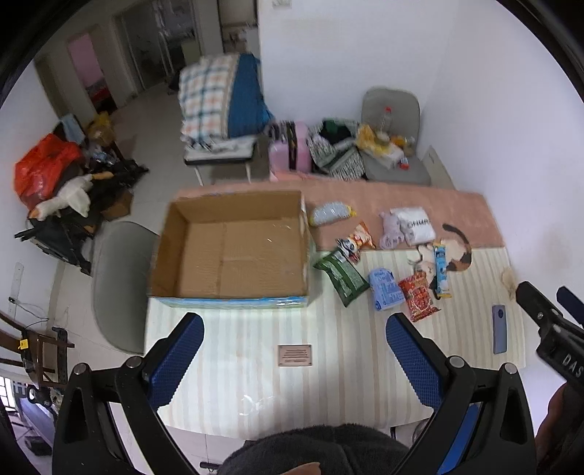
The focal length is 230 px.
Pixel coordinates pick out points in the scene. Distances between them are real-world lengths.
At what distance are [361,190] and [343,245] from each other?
22.4 cm

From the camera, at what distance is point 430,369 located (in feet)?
0.221

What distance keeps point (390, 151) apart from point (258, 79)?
0.866 m

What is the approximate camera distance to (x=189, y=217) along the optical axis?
0.559 meters

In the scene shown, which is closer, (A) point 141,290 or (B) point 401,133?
(A) point 141,290

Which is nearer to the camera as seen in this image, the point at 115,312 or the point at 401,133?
the point at 115,312

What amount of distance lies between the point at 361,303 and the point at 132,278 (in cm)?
60.4

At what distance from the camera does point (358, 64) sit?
0.862 m

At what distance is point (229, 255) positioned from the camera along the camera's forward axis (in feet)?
1.848

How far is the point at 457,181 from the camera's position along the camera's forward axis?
0.906 metres

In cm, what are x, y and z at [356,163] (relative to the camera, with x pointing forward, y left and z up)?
(118.4, -36.3, 47.9)

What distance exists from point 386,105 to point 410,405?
140.0cm

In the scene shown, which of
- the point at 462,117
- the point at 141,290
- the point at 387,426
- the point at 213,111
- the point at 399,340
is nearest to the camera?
the point at 399,340

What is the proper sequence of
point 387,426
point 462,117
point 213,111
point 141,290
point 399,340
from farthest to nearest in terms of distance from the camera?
point 213,111 > point 462,117 > point 141,290 > point 387,426 > point 399,340

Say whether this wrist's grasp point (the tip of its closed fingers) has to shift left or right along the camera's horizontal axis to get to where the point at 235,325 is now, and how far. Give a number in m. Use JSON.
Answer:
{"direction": "left", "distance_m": 0.134}

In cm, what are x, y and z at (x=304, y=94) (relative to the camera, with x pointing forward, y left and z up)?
(106.2, -6.7, 87.5)

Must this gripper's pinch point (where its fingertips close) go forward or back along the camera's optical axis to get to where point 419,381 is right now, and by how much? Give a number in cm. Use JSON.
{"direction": "back", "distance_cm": 5.7}

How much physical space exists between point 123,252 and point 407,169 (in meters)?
1.401

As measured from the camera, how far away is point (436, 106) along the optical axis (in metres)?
0.937

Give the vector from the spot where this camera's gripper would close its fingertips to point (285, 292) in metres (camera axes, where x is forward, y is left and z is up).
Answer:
(0.398, 0.017, -0.070)

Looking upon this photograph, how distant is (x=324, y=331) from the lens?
19.50 inches

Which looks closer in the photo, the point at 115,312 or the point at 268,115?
the point at 115,312

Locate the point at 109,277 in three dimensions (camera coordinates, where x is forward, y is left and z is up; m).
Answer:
(0.408, 0.447, -0.071)

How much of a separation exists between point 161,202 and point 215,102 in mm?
930

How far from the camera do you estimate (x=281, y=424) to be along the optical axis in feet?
1.290

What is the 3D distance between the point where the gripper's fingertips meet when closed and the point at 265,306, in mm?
371

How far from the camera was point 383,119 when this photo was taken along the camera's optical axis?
1.097 metres
